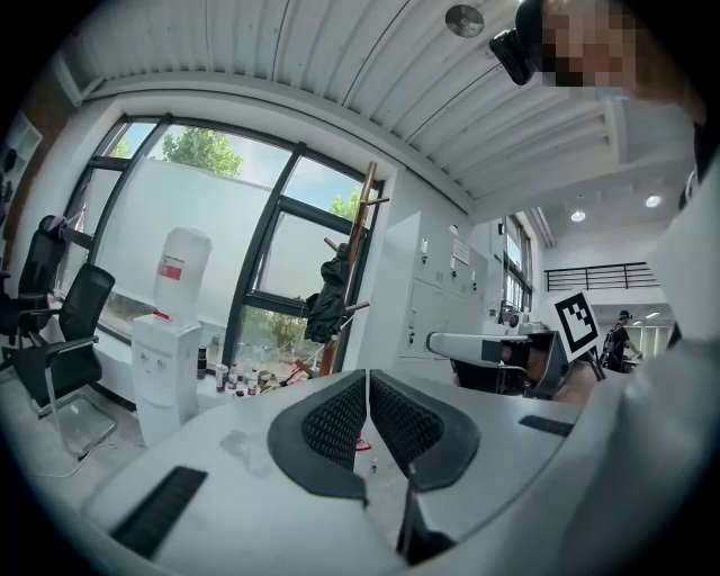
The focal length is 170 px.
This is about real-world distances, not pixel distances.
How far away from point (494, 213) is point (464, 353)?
7.812ft

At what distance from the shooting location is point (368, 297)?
1313 mm

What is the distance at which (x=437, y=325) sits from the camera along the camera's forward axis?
3.267 ft

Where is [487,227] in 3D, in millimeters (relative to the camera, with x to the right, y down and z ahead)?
(2007, -970, 2301)

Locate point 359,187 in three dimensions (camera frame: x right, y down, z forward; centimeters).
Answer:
(-4.1, -108.3, 167.2)

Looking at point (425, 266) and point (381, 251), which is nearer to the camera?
point (425, 266)

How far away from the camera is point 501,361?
0.133 metres

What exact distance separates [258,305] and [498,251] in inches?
136.46

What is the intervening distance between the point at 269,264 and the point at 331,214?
69.9cm

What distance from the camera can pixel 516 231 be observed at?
13.366ft

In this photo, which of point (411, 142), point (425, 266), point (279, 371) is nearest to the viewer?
point (425, 266)

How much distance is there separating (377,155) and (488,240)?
2132 millimetres

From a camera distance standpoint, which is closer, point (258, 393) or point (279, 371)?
point (258, 393)

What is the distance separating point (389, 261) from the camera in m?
1.173

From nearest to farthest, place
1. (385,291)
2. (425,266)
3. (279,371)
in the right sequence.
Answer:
(425,266) < (385,291) < (279,371)

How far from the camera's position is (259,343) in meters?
1.203

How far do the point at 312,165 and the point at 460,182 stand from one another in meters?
1.732

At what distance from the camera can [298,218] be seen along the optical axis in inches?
54.77

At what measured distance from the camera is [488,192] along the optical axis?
5.537 feet

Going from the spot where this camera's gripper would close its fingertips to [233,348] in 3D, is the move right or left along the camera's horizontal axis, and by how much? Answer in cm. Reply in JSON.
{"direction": "left", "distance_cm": 96.0}

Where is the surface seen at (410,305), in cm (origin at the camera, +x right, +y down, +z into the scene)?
(25.7, 9.7, 90.8)

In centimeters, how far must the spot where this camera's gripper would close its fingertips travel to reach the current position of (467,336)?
11.2

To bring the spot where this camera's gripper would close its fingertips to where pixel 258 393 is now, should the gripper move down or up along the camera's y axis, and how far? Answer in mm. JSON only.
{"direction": "down", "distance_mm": 694}

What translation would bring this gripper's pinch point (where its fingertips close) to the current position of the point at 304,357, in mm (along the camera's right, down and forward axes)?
(-513, 544, 1245)

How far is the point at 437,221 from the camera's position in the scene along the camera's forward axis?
105.1cm

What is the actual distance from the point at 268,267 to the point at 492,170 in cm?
246.7
